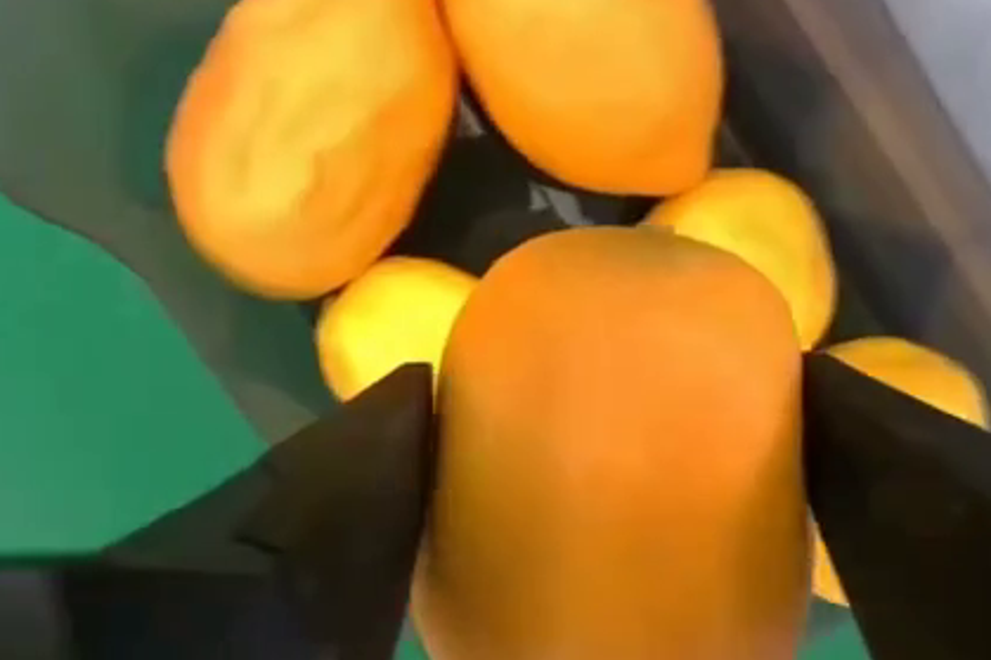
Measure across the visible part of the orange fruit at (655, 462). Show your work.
Physical size ≈ 4.3 cm
Endpoints: (438, 462), (802, 462)
Size in pixels = 802 − 438 = 364 px
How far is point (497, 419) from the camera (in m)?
0.09
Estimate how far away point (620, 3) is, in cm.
15.9
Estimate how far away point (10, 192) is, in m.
0.21
